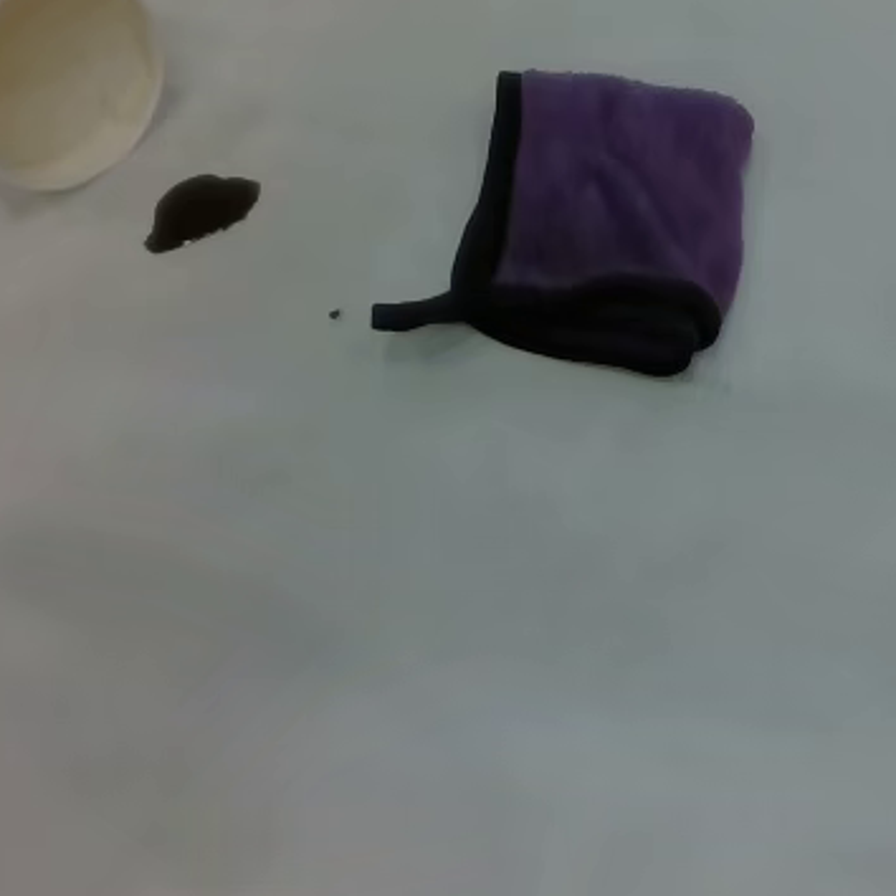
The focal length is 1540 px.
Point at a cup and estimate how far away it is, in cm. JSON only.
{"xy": [26, 51], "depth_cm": 60.4}
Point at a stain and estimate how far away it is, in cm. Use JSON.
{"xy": [206, 203], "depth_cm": 61.3}
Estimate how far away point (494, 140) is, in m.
0.60
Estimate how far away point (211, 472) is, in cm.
55.0
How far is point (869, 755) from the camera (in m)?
0.49
